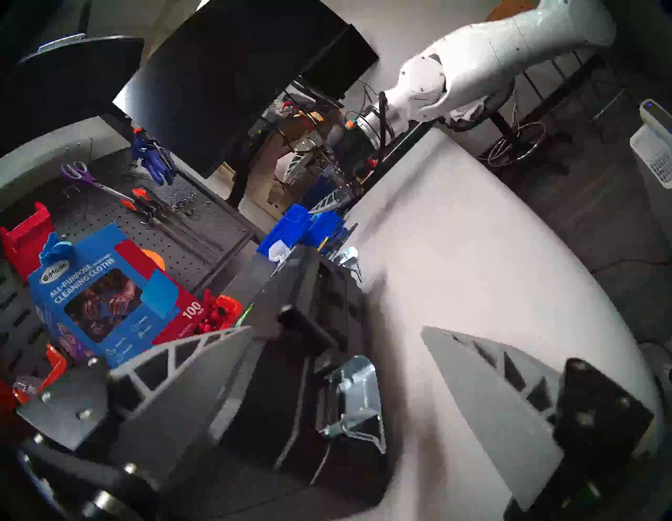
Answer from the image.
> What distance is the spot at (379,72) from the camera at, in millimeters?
1962mm
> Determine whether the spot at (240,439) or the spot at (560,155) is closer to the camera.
The spot at (240,439)
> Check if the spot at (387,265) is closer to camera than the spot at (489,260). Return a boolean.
False
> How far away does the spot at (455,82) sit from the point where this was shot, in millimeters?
357mm
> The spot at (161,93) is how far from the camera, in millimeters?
579mm
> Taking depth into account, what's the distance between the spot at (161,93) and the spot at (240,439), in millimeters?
824mm
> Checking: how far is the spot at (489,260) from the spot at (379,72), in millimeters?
2381mm
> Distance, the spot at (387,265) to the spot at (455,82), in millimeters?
308mm
